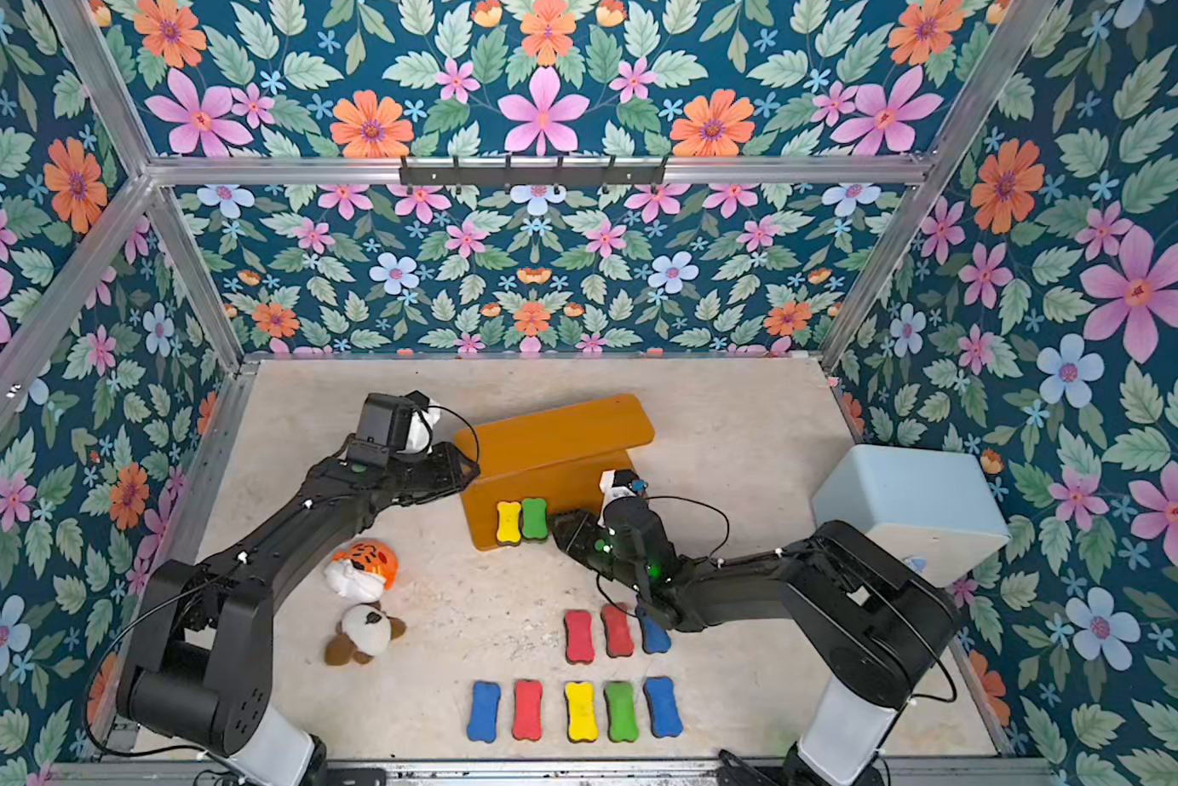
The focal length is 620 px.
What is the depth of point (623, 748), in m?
0.79
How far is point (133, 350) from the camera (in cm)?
96.9
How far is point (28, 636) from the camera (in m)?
0.76
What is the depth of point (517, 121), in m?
0.92
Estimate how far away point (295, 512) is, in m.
0.58
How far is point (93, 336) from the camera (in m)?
0.87
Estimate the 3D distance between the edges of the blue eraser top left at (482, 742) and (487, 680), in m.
0.07
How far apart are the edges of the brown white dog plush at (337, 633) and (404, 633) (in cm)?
9.1
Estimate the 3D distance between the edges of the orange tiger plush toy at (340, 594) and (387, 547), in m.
0.09
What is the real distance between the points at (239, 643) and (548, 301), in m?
0.86
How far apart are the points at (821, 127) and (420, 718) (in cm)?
101.1
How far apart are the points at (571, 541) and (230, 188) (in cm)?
76.2
